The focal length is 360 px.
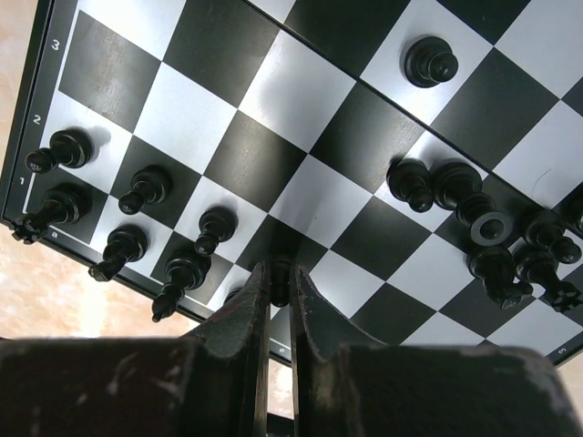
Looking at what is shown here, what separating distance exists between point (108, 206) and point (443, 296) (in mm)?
159

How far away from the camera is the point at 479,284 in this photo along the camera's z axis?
6.37 inches

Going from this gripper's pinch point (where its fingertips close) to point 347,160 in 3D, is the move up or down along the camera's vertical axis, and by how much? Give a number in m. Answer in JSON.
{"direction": "up", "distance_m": 0.044}

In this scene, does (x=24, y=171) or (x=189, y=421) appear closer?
(x=189, y=421)

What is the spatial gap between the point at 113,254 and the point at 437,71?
0.456 ft

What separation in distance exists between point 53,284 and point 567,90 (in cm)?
26.2

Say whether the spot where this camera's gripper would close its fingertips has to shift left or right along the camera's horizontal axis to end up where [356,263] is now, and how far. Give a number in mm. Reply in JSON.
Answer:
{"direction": "right", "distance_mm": 33}

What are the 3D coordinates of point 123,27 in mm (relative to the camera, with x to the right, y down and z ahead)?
(-59, -68, 124)

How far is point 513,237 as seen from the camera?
14.9 cm

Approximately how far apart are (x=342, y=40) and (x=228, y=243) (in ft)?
0.31

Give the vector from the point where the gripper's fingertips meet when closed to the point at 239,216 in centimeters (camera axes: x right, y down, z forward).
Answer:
(-1.9, -2.2, 0.6)

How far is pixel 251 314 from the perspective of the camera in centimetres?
9.0

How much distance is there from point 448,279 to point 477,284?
0.55 inches

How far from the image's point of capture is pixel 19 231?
0.451 ft

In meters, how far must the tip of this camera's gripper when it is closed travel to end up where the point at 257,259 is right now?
0.02

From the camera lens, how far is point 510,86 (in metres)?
0.12

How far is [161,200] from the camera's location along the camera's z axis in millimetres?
150

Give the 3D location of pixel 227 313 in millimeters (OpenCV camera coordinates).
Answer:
(-16, 24, 91)

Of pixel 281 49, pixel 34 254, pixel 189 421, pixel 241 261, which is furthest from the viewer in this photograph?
pixel 34 254

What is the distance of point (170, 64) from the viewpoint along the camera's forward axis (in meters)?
0.13

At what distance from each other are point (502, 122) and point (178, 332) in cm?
19.9

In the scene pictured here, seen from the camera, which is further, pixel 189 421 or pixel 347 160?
pixel 347 160

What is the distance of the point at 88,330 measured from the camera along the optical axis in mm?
222

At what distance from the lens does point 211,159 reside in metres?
0.14

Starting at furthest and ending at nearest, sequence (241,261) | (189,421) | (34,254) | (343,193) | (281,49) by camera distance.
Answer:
(34,254)
(241,261)
(343,193)
(281,49)
(189,421)

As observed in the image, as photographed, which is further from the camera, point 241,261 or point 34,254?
point 34,254

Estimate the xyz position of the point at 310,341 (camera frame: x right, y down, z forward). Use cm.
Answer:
(0.4, 2.4, 7.1)
